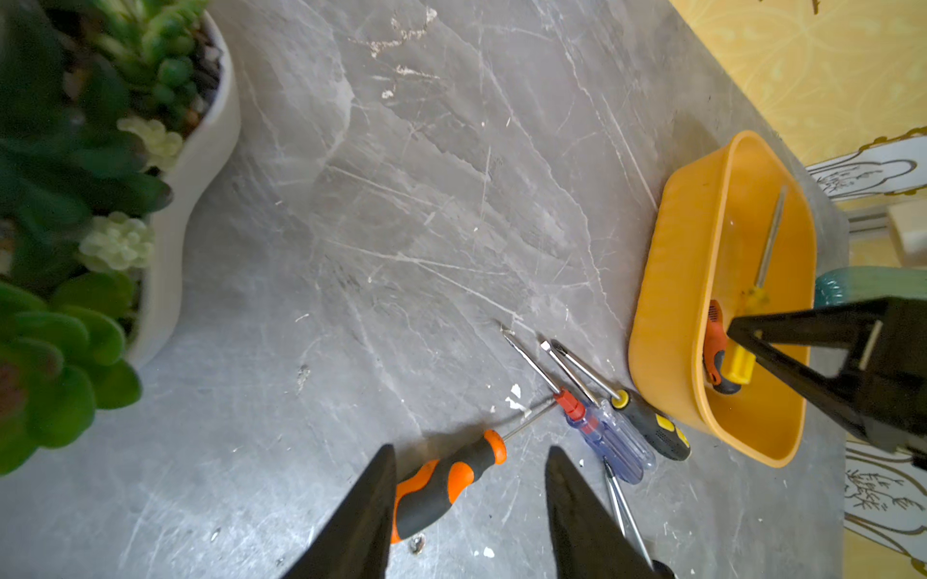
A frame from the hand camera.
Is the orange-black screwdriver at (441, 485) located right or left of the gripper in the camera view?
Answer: left
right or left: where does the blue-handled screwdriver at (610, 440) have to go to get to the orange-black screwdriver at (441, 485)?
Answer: left
